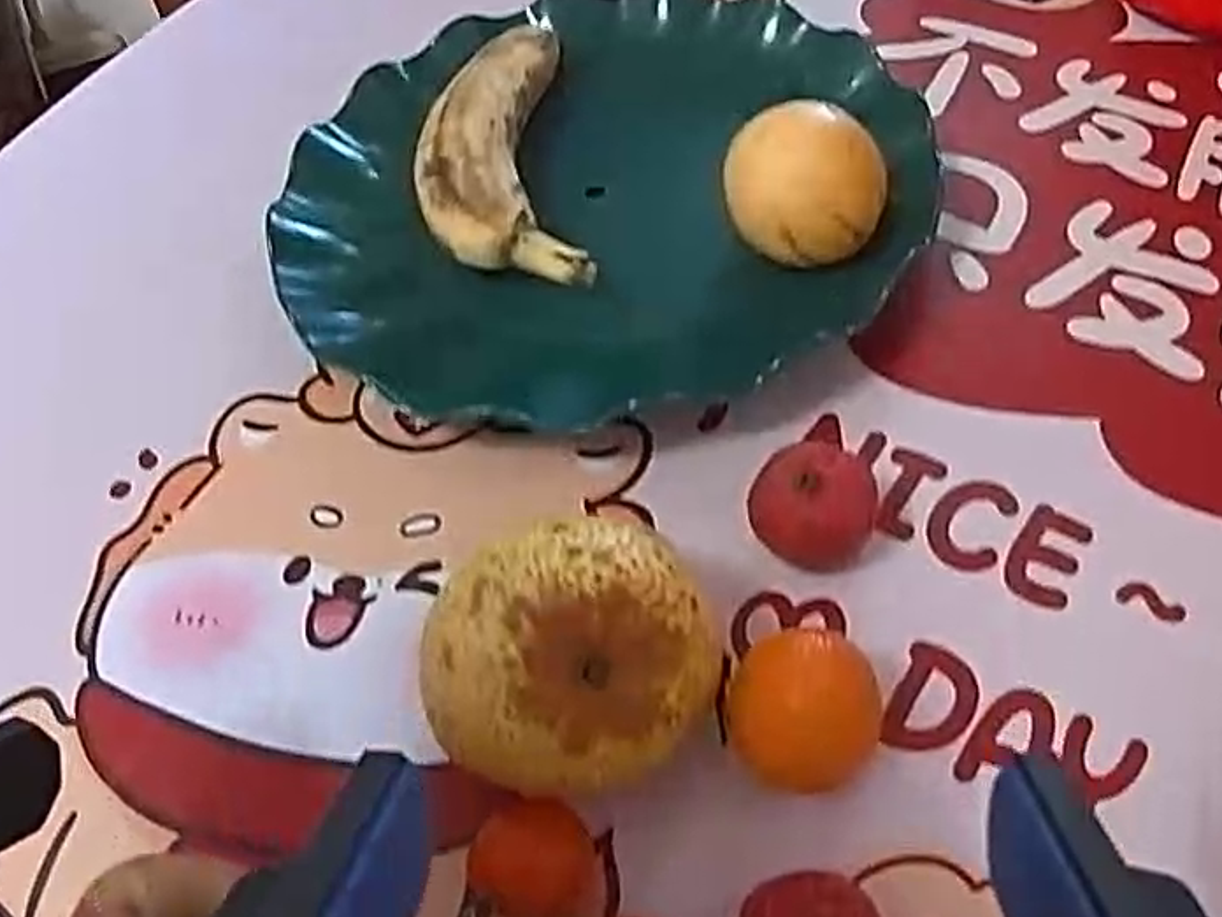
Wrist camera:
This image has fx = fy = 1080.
Not the length, the width: how wide is the large yellow pear located at (573, 647)?
0.069 m
How wide is the small yellow fruit located at (806, 180), for grasping purposes?
0.053 m
From where this photo was taken, how far away is the small yellow fruit located at (806, 180)?
0.327 m
Depth estimate for the large yellow pear located at (573, 647), please.
0.231 m
